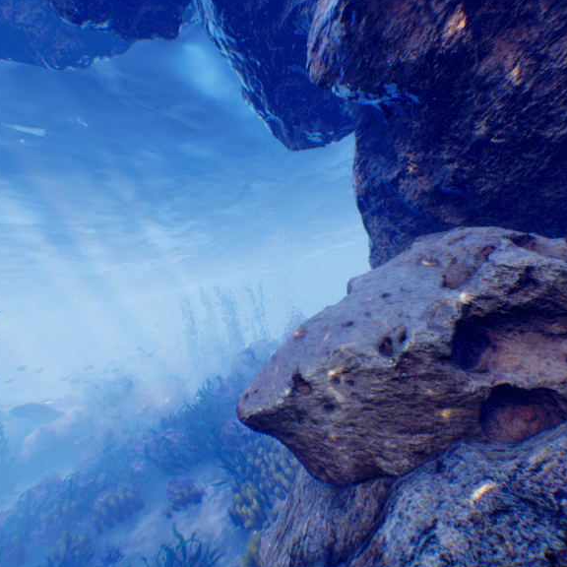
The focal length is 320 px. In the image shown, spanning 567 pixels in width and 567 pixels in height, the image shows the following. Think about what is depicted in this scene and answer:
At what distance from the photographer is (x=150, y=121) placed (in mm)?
11447

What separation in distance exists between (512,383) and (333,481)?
1955 millimetres

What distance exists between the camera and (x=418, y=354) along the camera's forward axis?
9.44 feet

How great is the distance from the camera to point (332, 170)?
63.2ft

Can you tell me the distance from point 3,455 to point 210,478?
11277 millimetres

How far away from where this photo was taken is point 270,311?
62866 mm

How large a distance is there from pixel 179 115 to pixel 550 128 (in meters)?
11.7

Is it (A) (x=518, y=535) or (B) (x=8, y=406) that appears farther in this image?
(B) (x=8, y=406)

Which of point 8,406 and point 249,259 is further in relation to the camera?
point 249,259

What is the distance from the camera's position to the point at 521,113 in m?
2.93

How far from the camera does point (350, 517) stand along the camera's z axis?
120 inches

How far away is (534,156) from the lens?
10.1 feet

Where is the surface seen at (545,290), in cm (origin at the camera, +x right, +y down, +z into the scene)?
(223, 6, 274)

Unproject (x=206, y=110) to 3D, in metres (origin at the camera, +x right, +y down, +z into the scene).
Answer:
(-2.88, -6.41, 11.50)

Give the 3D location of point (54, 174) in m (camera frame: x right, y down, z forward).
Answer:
(-10.10, -4.80, 13.57)

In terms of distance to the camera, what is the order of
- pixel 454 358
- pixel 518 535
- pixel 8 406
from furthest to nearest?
pixel 8 406 > pixel 454 358 > pixel 518 535

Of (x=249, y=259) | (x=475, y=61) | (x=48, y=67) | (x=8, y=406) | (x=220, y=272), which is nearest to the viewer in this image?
(x=475, y=61)

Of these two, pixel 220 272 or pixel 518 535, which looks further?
pixel 220 272

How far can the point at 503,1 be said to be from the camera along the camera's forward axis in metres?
2.59

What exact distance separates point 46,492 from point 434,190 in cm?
1514

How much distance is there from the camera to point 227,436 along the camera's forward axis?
9.32 metres

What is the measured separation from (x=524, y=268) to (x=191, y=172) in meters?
15.8

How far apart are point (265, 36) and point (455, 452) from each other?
5669mm
